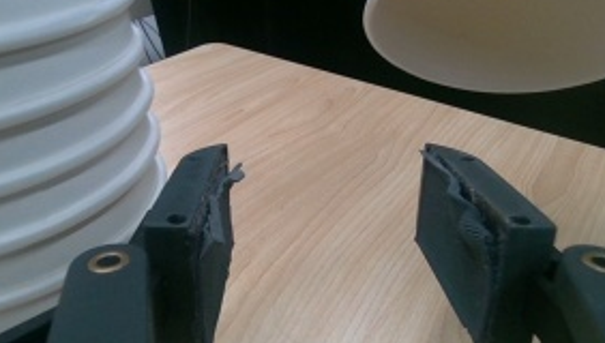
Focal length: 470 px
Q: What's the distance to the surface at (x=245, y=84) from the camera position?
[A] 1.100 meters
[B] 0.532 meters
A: [B]
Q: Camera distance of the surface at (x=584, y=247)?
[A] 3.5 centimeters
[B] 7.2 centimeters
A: [B]
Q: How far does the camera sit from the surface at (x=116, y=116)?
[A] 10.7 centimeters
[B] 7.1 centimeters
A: [A]
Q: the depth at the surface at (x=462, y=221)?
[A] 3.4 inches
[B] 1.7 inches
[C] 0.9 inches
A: [A]
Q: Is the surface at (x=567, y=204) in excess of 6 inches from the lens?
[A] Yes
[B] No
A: [A]
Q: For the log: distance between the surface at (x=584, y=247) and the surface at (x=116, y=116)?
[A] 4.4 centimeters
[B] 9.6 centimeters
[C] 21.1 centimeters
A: [B]
